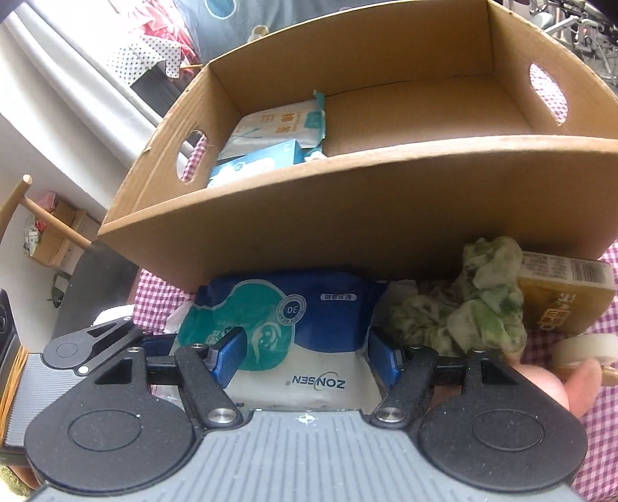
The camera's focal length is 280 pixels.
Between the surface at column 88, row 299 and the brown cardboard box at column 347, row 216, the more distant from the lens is the surface at column 88, row 299.
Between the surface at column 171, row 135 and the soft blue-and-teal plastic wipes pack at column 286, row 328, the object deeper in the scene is the surface at column 171, row 135.
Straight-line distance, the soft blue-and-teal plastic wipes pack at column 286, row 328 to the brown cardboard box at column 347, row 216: 2.4 in.
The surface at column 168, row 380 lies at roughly 3.1 in from the camera.
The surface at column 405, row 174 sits 3.8 in from the camera.
